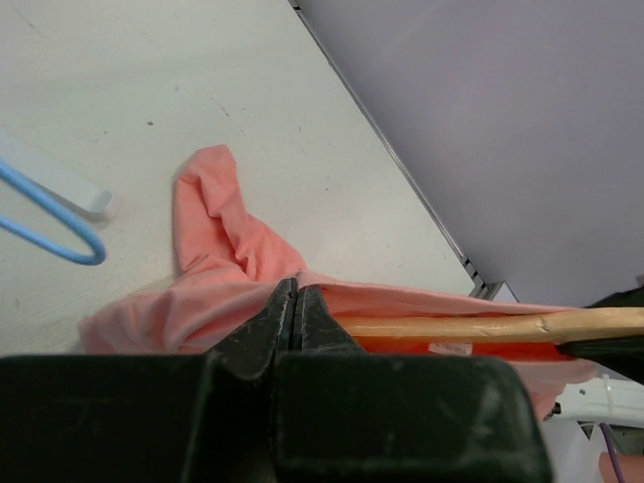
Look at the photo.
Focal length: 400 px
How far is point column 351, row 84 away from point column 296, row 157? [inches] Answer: 11.6 in
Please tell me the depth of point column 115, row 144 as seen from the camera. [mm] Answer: 458 mm
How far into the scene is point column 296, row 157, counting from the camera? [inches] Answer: 24.1 in
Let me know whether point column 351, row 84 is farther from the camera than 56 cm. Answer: yes
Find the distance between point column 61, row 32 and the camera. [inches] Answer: 18.4 in
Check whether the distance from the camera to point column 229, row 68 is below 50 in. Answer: yes
